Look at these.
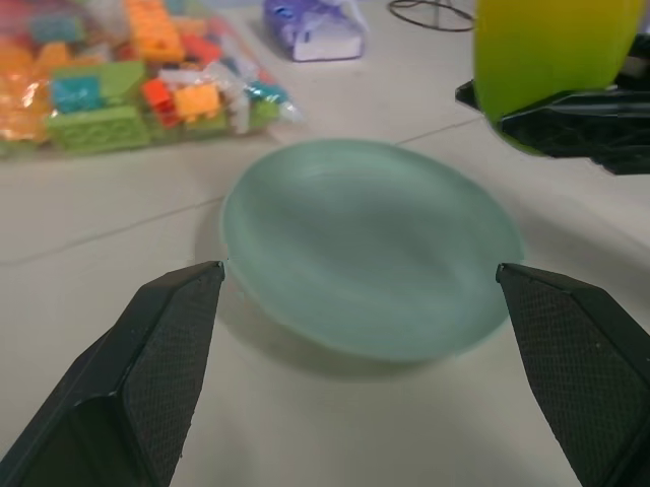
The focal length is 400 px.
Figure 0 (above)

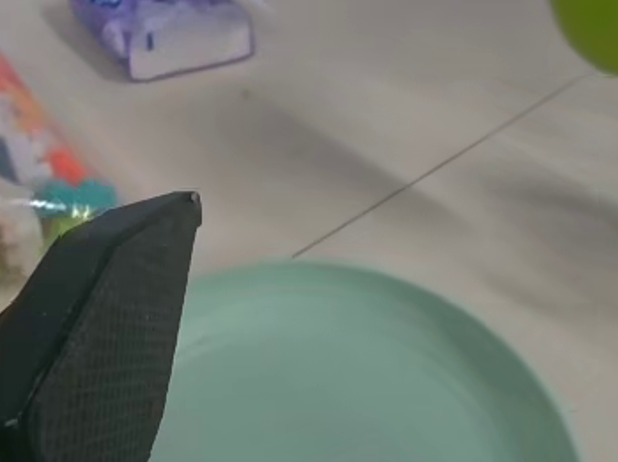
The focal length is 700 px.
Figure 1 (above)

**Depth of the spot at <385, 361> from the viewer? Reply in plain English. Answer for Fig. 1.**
The spot at <385, 361> appears at a camera distance of 297 mm.

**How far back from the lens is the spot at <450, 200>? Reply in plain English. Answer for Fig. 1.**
The z-distance from the camera to the spot at <450, 200> is 396 mm.

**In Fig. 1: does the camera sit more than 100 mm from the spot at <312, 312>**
Yes.

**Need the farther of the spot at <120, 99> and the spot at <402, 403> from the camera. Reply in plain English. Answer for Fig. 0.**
Measured from the camera, the farther of the spot at <120, 99> and the spot at <402, 403> is the spot at <120, 99>.

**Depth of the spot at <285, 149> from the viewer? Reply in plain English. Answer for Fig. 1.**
The image puts the spot at <285, 149> at a depth of 420 mm.

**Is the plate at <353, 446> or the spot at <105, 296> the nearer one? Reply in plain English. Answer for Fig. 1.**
Of the spot at <105, 296> and the plate at <353, 446>, the one nearer the lens is the spot at <105, 296>.

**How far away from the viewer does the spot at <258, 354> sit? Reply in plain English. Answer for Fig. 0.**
The camera's distance to the spot at <258, 354> comes out to 209 mm.

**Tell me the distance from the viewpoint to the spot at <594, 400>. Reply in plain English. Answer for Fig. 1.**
From the lens, the spot at <594, 400> is about 306 mm away.

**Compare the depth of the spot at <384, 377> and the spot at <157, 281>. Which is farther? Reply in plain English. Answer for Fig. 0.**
Of the spot at <384, 377> and the spot at <157, 281>, the one sitting further away is the spot at <384, 377>.

